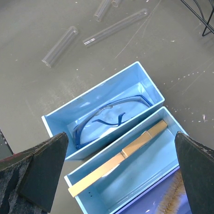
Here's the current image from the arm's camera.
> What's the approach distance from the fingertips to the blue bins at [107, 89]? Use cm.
About 14.0 centimetres.
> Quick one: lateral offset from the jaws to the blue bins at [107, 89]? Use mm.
Left: 25 millimetres.
